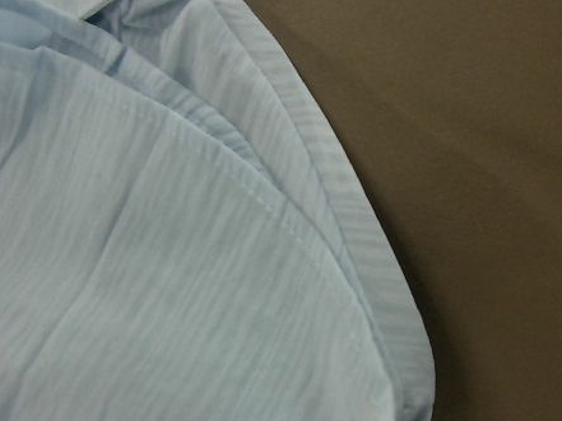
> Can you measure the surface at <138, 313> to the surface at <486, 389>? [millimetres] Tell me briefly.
The Euclidean distance from the surface at <138, 313> to the surface at <486, 389> measures 113 millimetres.
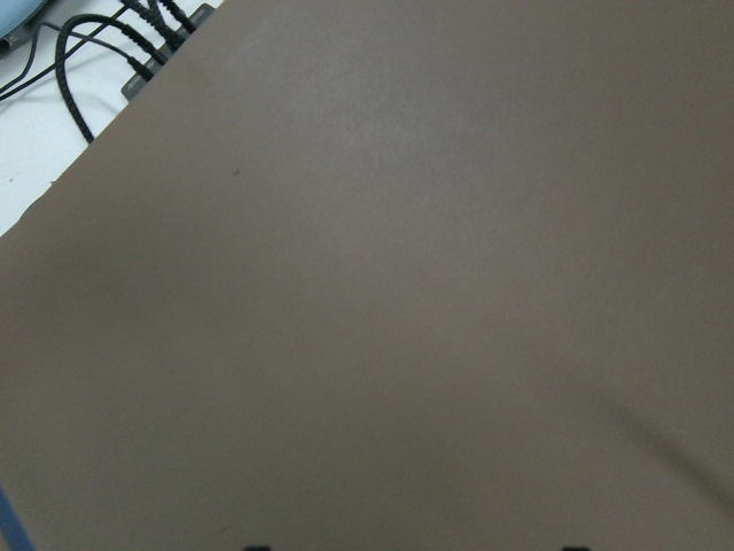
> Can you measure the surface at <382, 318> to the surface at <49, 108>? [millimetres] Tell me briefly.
The Euclidean distance from the surface at <382, 318> to the surface at <49, 108> measures 368 millimetres.
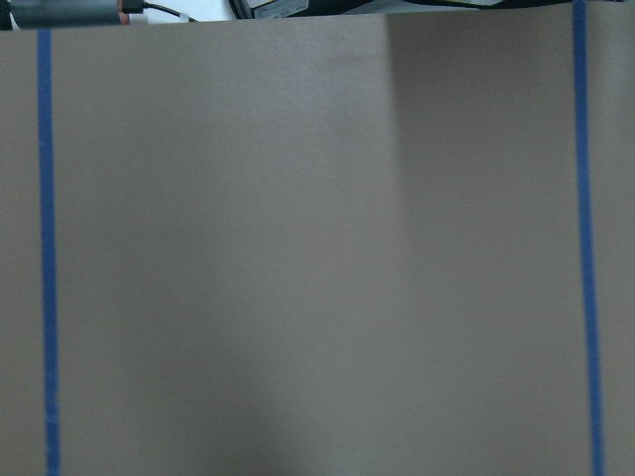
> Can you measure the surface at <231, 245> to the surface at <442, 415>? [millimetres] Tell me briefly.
The Euclidean distance from the surface at <231, 245> to the surface at <442, 415> measures 199 millimetres.
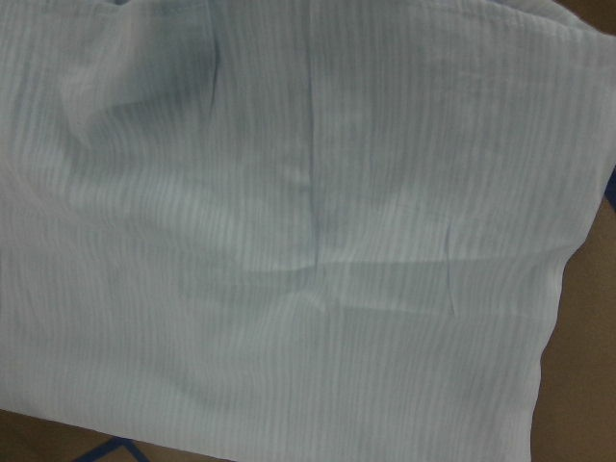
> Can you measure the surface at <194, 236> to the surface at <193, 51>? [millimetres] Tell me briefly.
The Euclidean distance from the surface at <194, 236> to the surface at <193, 51> measures 105 millimetres.
